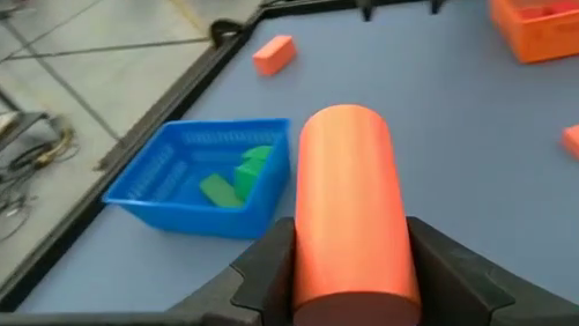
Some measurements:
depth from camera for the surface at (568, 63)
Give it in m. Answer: 0.377 m
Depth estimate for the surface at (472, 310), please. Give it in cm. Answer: 6.2 cm
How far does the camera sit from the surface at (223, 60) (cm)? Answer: 61.7 cm
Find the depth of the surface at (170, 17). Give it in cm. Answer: 397.1 cm
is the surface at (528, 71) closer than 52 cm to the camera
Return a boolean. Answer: true
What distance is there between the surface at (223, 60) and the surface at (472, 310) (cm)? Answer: 60.3 cm
